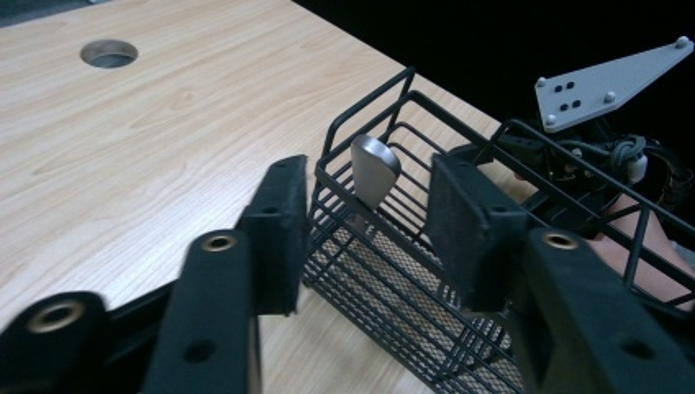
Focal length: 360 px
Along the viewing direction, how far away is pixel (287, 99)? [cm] 36.7 centimeters
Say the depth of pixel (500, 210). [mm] 81 millimeters
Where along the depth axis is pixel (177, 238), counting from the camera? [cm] 25.2 centimeters
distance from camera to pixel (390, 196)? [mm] 320 millimeters
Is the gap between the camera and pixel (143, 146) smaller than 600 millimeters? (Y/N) Y
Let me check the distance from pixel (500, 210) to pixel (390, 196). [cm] 23.9 centimeters
